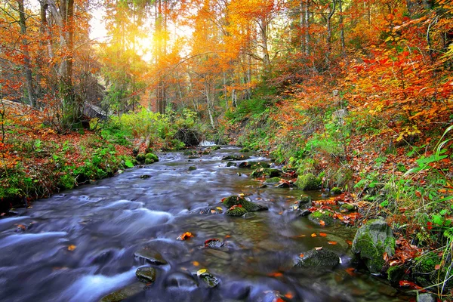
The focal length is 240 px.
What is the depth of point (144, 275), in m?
2.885
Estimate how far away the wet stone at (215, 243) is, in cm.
358.6
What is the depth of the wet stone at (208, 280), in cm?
280.5
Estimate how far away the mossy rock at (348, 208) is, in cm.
438.7
